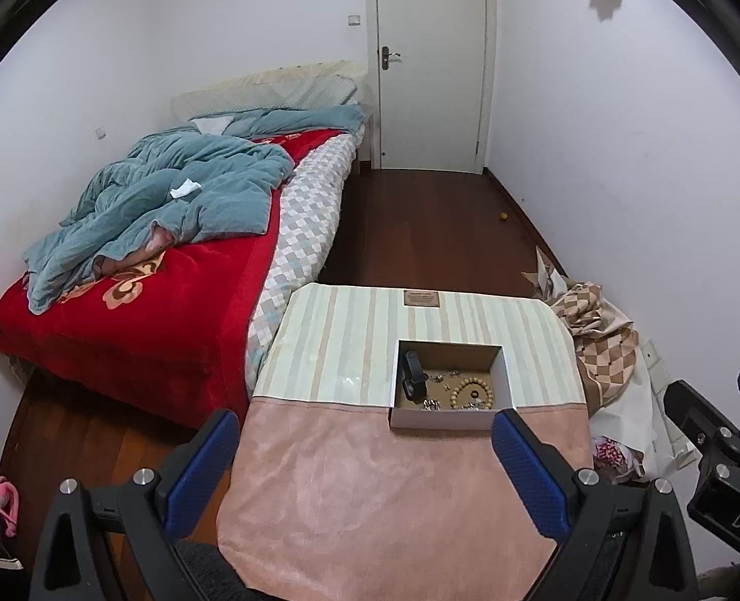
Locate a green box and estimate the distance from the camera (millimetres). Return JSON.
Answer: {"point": null, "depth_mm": null}
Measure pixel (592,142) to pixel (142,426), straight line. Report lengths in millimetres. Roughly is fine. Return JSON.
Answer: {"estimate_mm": 2140}
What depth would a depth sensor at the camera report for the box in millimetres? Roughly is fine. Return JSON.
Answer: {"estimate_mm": 412}
